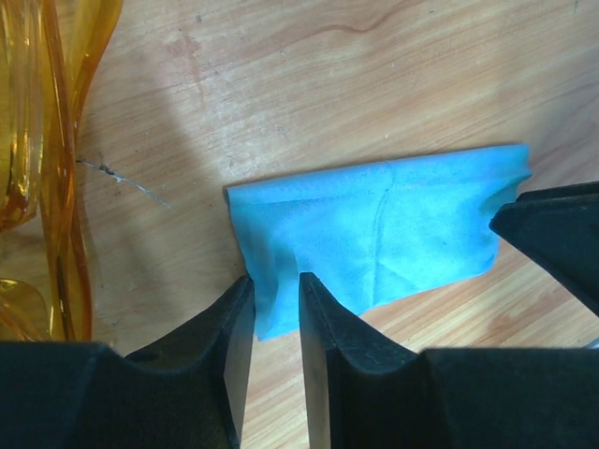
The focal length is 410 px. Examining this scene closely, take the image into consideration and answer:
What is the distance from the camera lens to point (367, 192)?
15.7 centimetres

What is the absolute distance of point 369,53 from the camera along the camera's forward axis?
138mm

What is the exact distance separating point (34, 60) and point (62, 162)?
26 mm

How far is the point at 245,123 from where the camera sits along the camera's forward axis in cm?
12.9

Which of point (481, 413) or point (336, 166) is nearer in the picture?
point (481, 413)

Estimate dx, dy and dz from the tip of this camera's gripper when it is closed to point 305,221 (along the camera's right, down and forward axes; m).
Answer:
(0.012, -0.021, 0.001)

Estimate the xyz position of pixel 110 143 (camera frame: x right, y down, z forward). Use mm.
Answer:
(-55, -24, 114)

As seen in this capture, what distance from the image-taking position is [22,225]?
0.364 ft

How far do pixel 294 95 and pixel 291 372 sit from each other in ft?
0.389

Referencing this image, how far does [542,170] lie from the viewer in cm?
19.9

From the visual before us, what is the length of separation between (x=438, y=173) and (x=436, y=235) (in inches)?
1.12

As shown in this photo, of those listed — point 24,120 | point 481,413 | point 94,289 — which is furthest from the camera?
point 94,289

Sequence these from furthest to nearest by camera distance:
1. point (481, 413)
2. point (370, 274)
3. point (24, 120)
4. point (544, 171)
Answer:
point (544, 171), point (370, 274), point (24, 120), point (481, 413)

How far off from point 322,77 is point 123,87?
0.205ft

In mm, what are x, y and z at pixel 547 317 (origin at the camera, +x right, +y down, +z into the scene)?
(151, 57, 254)

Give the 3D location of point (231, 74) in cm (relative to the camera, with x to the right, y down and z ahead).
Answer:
(-2.1, -4.5, 12.1)

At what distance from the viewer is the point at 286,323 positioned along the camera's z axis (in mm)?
164

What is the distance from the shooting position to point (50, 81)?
0.101m

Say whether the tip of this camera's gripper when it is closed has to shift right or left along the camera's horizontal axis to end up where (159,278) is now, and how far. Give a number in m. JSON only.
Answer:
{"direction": "left", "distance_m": 0.039}

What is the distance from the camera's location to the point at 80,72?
10.3 cm

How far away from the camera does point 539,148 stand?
0.193 m

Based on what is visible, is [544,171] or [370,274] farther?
[544,171]

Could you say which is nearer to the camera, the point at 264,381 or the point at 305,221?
the point at 305,221

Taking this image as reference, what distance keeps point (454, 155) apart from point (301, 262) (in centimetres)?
7.7

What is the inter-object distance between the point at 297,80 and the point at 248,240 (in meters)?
0.056

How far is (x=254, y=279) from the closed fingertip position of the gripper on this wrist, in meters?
0.007

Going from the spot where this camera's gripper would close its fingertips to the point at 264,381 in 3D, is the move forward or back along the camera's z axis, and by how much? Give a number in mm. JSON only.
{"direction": "forward", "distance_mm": 27}
